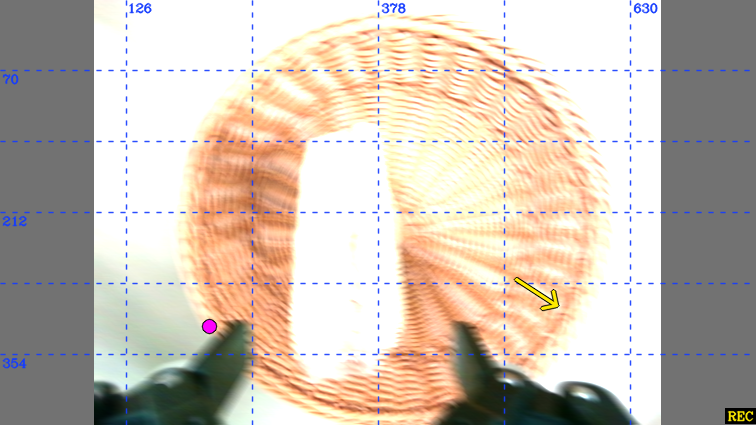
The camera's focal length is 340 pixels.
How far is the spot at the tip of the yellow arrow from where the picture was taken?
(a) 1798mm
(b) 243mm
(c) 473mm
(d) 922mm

b

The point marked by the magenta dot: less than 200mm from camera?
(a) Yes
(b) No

b

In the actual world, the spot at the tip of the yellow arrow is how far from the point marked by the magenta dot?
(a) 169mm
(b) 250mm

b

